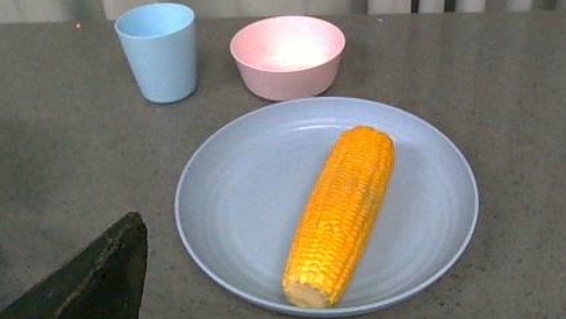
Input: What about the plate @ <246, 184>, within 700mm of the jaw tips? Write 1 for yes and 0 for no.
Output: 1
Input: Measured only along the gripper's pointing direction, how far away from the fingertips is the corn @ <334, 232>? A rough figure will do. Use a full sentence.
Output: Along the tool axis, the corn @ <334, 232> sits beyond the tool tip by 179mm.
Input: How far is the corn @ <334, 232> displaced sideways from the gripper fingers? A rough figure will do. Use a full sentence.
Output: The lateral offset of the corn @ <334, 232> from the gripper fingertips is 2mm left.
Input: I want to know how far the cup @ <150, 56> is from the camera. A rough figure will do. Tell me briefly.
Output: The range from the camera to the cup @ <150, 56> is 508mm.
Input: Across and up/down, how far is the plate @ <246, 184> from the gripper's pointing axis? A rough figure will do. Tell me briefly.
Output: Move the gripper 71mm left and 205mm down.
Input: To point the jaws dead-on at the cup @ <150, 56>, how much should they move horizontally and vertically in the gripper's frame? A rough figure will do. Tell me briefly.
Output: Move 172mm left and 147mm down.
